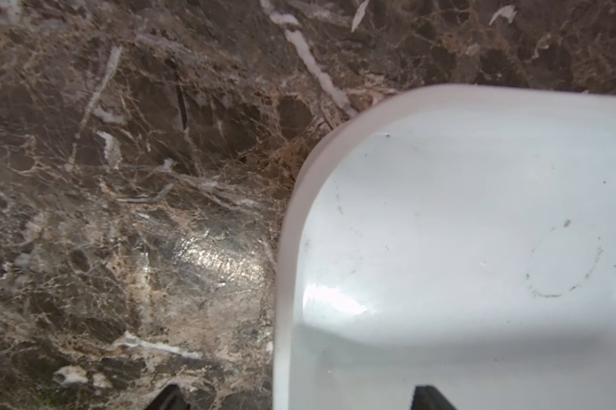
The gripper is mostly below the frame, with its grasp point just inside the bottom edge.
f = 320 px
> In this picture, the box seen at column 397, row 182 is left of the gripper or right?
right
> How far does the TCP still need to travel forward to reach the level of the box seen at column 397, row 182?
8.9cm
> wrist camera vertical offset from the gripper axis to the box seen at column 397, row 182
3.2cm up
